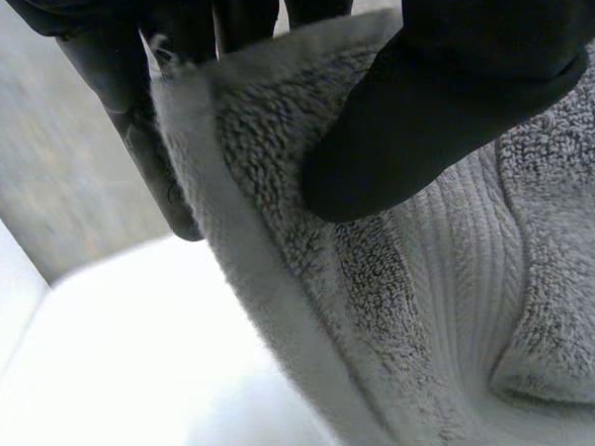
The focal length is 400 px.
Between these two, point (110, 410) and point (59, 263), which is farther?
point (59, 263)

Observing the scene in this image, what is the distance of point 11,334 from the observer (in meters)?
0.517

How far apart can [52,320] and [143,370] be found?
0.710 feet

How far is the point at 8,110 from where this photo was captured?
552 mm

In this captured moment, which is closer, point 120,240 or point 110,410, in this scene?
point 110,410

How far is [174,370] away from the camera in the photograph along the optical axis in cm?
41.5

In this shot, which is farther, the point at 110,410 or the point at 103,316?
the point at 103,316

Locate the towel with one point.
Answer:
(454, 322)

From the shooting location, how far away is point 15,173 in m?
0.584

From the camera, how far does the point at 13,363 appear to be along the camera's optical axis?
0.490 m

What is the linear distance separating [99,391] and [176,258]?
0.232 meters

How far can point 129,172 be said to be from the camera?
0.626m

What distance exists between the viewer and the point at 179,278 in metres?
0.561

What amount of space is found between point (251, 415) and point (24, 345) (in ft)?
1.182

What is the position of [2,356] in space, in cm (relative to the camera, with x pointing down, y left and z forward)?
(16.5, 36.5, 48.8)

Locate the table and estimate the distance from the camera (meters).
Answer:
(111, 382), 0.423 meters

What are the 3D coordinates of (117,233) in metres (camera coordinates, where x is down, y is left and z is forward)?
(0.017, 0.297, 0.660)

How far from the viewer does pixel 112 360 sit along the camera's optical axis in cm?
45.3

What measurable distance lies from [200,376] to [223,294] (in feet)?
0.416
